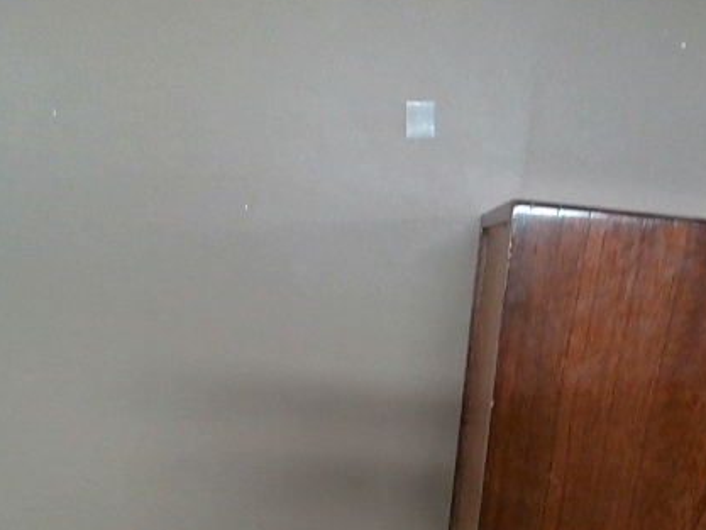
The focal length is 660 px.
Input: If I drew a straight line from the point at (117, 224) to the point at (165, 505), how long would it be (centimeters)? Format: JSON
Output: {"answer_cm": 25.5}
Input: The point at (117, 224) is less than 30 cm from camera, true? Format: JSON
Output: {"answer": false}
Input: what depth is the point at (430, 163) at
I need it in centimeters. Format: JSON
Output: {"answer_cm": 56.4}
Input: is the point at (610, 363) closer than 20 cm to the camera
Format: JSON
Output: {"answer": false}
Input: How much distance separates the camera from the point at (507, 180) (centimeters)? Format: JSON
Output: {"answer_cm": 55.8}
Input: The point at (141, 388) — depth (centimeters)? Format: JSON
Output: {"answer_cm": 59.4}
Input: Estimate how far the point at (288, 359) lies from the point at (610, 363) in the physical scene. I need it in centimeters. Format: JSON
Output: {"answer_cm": 30.6}
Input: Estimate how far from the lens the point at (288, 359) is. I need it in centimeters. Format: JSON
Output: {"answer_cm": 58.0}
